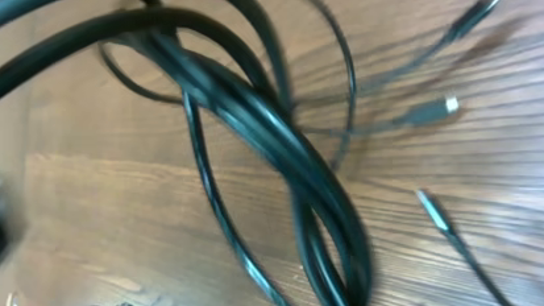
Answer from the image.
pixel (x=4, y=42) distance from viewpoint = 81 centimetres
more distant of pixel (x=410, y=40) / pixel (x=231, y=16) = pixel (x=231, y=16)
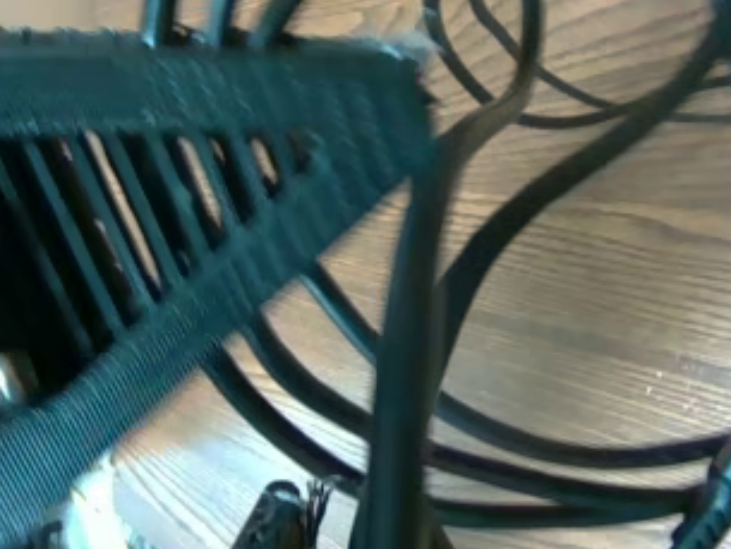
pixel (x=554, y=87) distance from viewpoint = 42 centimetres
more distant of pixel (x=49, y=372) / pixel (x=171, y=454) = pixel (x=171, y=454)
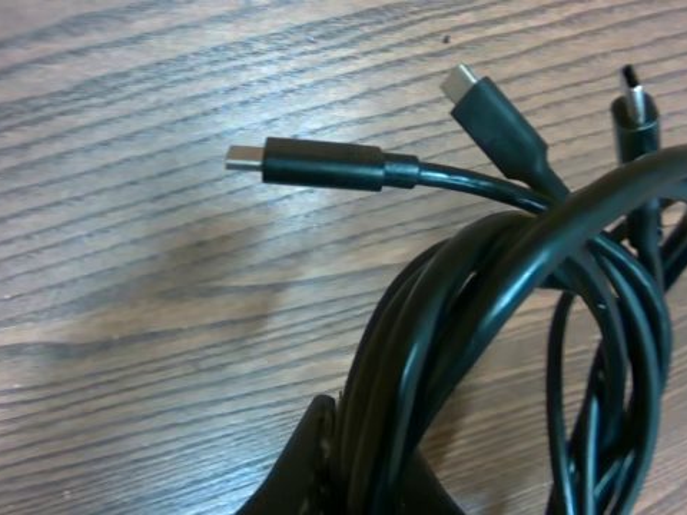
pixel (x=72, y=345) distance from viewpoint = 17 centimetres
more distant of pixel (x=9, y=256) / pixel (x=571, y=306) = pixel (x=571, y=306)
